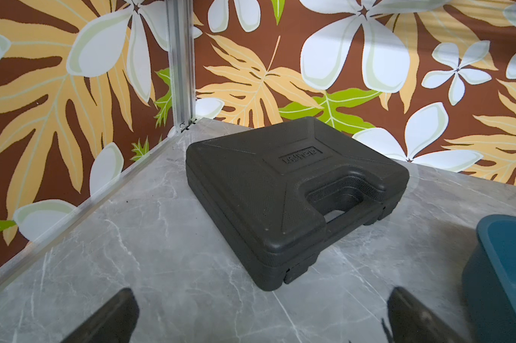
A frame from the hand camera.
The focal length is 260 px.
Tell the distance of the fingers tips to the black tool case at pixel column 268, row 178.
About 0.181 m straight-line.

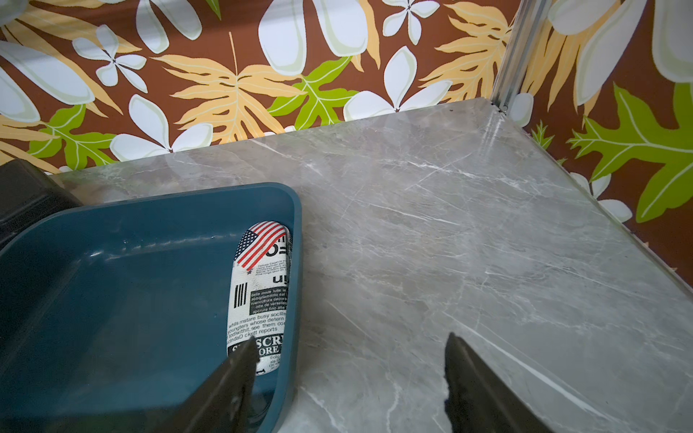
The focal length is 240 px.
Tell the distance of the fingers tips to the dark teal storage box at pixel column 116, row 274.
About 0.377 m straight-line.

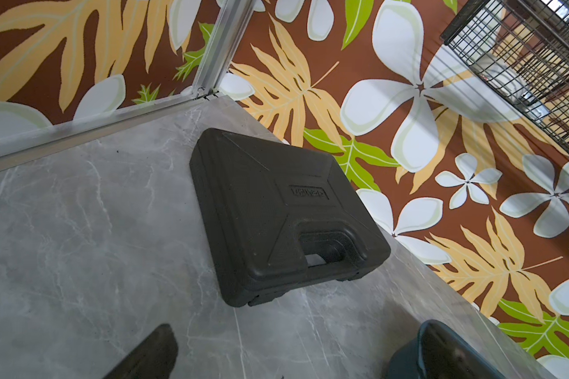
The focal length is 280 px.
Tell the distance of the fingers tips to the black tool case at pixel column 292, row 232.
About 0.188 m straight-line.

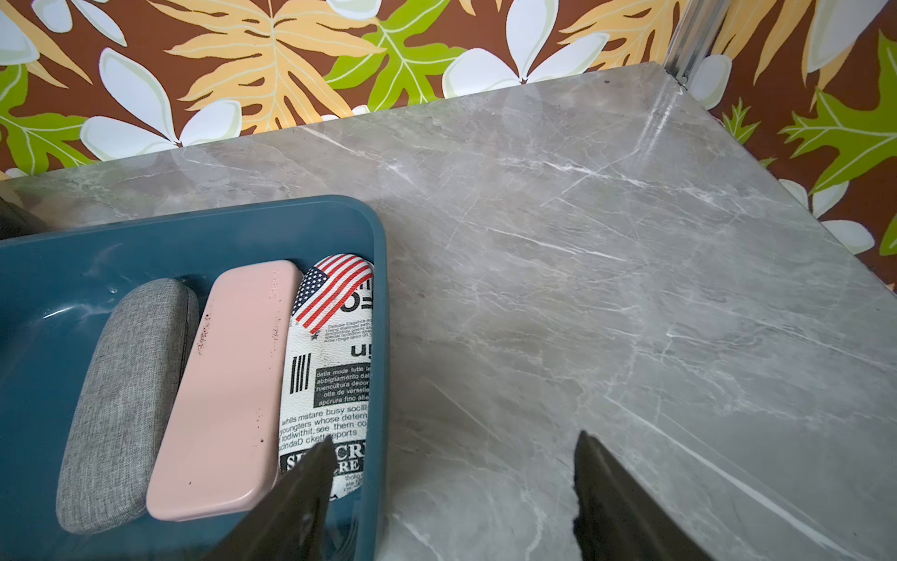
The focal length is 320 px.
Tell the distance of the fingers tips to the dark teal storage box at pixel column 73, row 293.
About 0.383 m straight-line.

